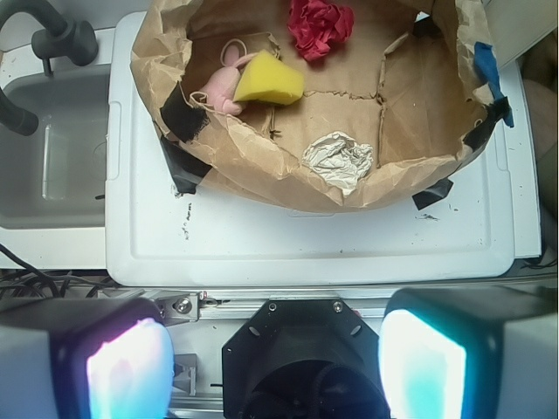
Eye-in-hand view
* **the spot at pixel <359, 272> z distance from camera:** 10 inches
* **the white paper seen at <340, 159> depth (from camera):** 9 inches
* **nearer of the spot at pixel <106, 91> and the spot at pixel <163, 185>:** The spot at pixel <163, 185>
* **depth reading for the red wad seen at <320, 24>:** 10 inches
* **farther-by the spot at pixel <88, 111> vs the spot at pixel <376, 106>:** 4 inches
